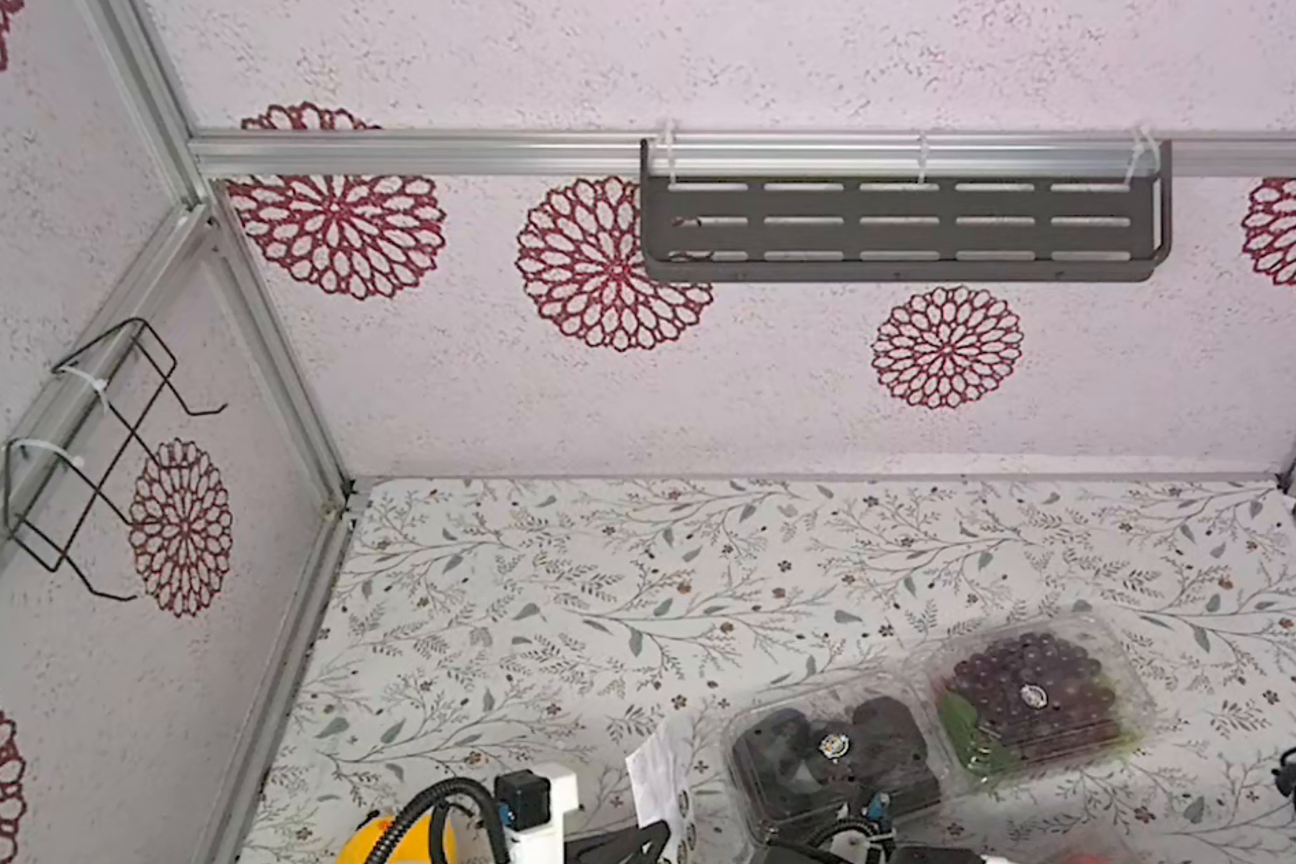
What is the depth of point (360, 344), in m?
1.120
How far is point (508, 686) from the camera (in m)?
1.053
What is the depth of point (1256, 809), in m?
0.966
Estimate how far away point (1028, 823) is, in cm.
95.4
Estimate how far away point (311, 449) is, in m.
1.200
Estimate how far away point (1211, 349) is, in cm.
115.2
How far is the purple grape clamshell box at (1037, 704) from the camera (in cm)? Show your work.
Endpoints: (1037, 623), (1037, 786)
Actual size ≈ 16.1 cm
Apparent size = 786 − 623 = 163 px
Focal length ≈ 1020 px
Depth = focal length × actual size ÷ apparent size = 1020 × 16.1 ÷ 163 = 100.7 cm
